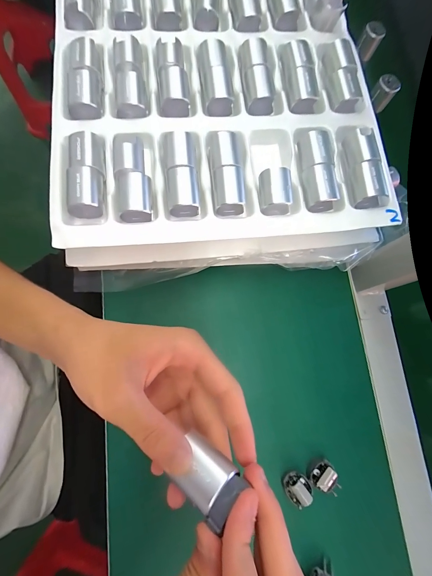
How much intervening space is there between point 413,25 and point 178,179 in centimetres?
151.9

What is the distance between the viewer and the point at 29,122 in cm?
103.0

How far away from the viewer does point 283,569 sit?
0.441ft

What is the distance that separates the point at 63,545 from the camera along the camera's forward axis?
2.430 feet

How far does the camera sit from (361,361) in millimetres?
344

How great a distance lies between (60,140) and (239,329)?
28.9 centimetres

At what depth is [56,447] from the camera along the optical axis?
386 millimetres

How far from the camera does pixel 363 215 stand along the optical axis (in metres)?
0.264

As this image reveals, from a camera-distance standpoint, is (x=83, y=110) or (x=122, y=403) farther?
(x=83, y=110)

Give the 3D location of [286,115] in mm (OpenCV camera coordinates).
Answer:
(72, -174, 280)

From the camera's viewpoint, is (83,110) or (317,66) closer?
(83,110)

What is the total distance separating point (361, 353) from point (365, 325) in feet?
0.122

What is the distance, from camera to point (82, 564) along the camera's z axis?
2.306 ft

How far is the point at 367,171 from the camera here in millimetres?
261

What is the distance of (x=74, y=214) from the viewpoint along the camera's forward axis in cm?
25.1

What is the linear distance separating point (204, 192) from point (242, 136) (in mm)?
71

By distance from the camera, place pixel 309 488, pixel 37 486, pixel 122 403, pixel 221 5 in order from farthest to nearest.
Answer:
pixel 37 486
pixel 221 5
pixel 309 488
pixel 122 403

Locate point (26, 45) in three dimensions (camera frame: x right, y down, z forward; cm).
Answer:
(-60.6, -77.6, 88.7)

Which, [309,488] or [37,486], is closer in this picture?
[309,488]

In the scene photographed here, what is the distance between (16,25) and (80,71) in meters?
0.858

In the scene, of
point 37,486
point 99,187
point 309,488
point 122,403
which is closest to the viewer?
point 122,403

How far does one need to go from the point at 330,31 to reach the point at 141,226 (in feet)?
1.018

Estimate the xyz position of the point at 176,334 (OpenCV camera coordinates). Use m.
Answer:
(-0.027, 0.032, 0.189)
